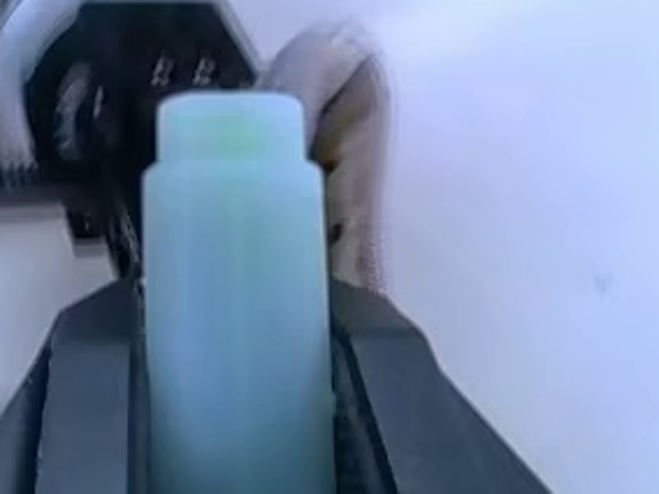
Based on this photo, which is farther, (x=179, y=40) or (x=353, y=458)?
(x=179, y=40)

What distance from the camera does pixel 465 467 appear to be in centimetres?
6.9

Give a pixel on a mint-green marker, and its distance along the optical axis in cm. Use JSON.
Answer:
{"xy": [240, 374], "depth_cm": 7.7}

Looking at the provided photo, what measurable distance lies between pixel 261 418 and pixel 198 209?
0.76 inches

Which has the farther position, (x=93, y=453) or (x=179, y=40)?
(x=179, y=40)

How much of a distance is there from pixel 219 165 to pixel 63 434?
0.094 ft

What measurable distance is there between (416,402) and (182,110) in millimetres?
35

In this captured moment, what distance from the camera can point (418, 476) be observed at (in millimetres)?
68

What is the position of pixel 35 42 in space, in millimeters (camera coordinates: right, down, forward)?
(-69, -49, 208)

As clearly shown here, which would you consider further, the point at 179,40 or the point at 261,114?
the point at 179,40

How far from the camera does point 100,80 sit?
0.677 feet

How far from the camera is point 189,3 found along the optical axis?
0.212m

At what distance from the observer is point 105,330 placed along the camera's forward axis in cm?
8.2

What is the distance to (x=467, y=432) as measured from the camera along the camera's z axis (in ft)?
0.238

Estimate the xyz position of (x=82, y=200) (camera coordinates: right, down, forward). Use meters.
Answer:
(-0.060, -0.011, 0.216)

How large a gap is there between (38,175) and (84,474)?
0.163 m

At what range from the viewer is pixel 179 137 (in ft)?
0.283

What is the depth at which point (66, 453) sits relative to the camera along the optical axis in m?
0.066
